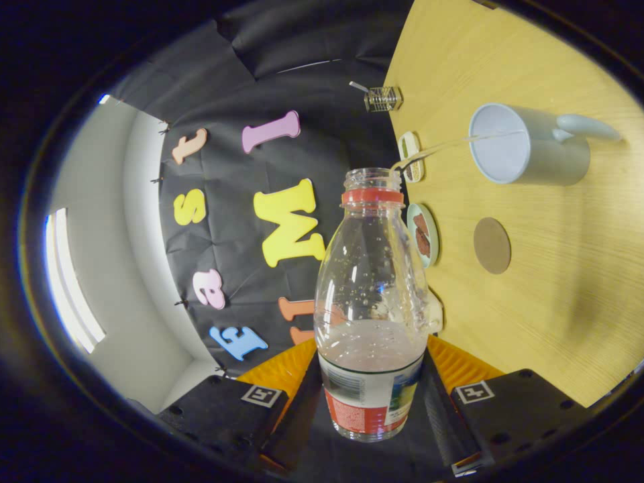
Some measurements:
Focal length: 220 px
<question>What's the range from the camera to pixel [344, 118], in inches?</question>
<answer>30.8 inches.</answer>
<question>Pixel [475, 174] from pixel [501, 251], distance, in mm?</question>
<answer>154 millimetres.</answer>
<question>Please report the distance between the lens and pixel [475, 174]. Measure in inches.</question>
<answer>11.1 inches.</answer>
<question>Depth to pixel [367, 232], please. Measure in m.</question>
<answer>0.097 metres.</answer>
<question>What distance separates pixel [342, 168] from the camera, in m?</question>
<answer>0.814 metres.</answer>
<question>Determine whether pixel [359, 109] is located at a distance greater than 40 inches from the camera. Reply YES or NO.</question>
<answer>NO.</answer>
